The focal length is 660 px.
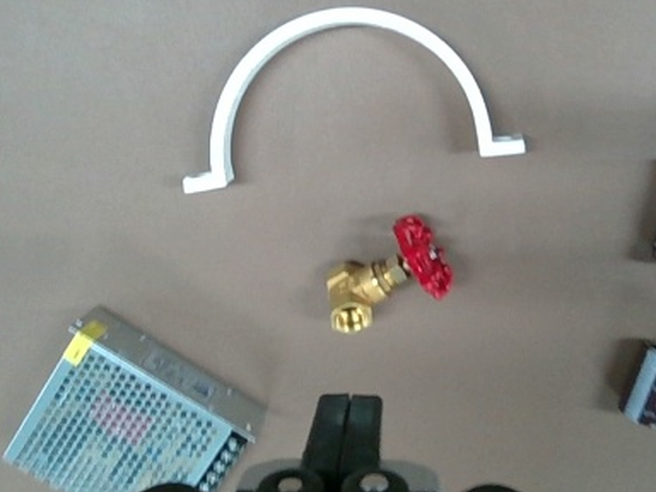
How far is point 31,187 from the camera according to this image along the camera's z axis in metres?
0.425

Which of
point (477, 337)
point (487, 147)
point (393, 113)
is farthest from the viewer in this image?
point (477, 337)

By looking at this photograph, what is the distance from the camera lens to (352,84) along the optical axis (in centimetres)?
38.9

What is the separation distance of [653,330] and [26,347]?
0.405m

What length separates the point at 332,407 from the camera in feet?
0.517

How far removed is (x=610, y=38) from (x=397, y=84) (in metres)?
0.128

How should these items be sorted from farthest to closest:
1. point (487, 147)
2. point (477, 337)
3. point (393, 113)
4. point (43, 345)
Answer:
point (43, 345) > point (477, 337) > point (393, 113) > point (487, 147)

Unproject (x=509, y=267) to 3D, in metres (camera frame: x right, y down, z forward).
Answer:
(0.114, 0.013, 0.408)

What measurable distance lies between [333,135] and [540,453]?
9.84 inches

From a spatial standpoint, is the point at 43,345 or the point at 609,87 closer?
the point at 609,87

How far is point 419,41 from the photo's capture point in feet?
1.173

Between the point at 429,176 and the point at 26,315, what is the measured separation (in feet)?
0.897

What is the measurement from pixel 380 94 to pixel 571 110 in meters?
0.115

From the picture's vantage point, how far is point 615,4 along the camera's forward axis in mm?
361

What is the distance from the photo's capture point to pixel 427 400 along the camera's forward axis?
43.5 centimetres

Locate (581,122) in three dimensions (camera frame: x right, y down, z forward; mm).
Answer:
(152, -74, 381)

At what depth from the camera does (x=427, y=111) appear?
1.274ft

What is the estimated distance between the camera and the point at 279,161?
40.5cm

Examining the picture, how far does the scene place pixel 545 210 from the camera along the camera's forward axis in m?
0.396

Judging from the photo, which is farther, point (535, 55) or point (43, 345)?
point (43, 345)

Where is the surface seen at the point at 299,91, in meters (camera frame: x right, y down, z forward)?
(-0.016, -0.092, 0.393)

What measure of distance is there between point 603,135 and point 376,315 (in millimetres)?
178

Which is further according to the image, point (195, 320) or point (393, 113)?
point (195, 320)
